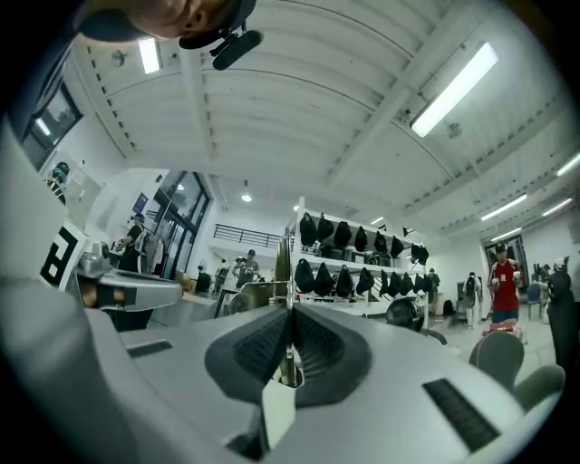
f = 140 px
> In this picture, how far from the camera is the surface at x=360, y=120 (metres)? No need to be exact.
Close to 1.24 metres.
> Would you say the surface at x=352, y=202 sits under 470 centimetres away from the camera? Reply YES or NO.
YES
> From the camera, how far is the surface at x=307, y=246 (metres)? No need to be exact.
Estimated at 1.16 metres.
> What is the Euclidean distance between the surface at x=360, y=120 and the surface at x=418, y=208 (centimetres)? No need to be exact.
I get 230 centimetres.
